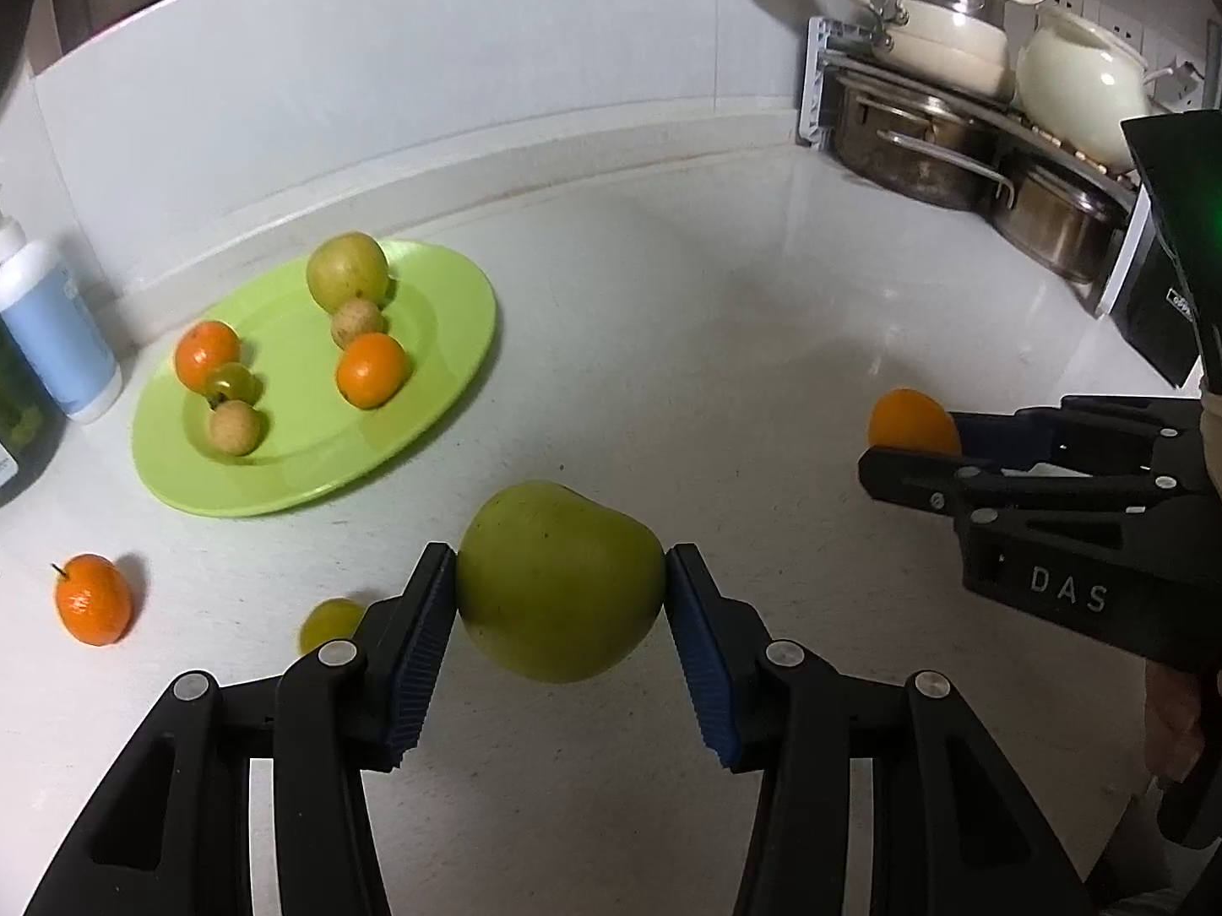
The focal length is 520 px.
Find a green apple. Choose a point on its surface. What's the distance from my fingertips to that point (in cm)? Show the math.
Where the fingertips would meet: pixel (558, 557), depth ≈ 13.1 cm
Green apple: pixel (558, 581), depth ≈ 9.7 cm
Forward = object depth - fingertip depth = 9.7 - 13.1 = -3.4 cm
Right of the fingertips ≈ 0.0 cm
Down from the fingertips ≈ -0.4 cm
Straight-line distance = √(forward² + right² + down²) = √((-3.4)² + 0.0² + (-0.4)²) = 3.4 cm
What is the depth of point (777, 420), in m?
0.22
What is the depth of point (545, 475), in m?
0.21
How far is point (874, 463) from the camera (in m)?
0.15
